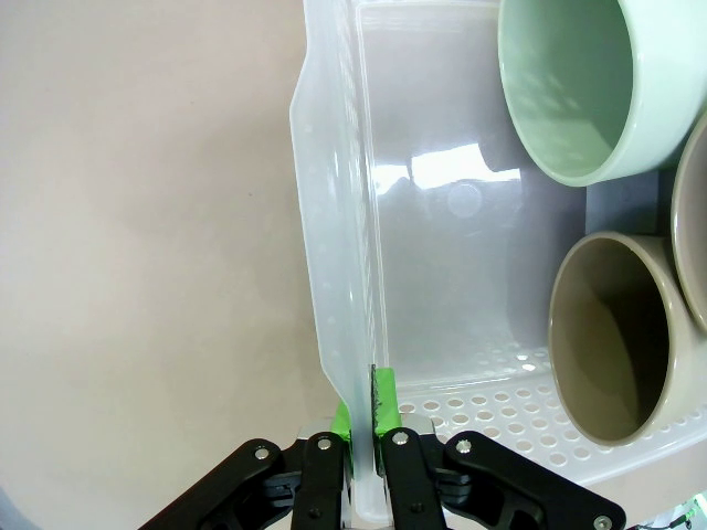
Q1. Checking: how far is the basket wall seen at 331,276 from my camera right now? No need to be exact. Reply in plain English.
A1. The camera's distance to the basket wall seen at 331,276 comes out to 0.10 metres.

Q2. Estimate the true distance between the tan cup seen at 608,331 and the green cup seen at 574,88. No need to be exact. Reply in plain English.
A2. Measured in 3D, the distance from the tan cup seen at 608,331 to the green cup seen at 574,88 is 0.11 metres.

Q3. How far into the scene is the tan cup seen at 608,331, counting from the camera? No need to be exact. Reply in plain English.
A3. The tan cup seen at 608,331 appears at a camera distance of 0.16 metres.

